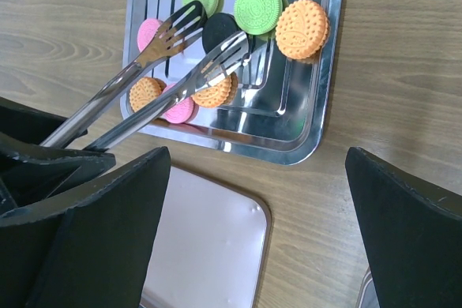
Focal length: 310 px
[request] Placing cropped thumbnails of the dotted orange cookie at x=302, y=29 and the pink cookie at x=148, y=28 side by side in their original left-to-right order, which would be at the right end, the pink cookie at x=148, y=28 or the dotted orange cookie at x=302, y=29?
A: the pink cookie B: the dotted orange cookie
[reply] B
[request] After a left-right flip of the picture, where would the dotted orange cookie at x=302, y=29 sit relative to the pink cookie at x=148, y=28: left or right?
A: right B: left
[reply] B
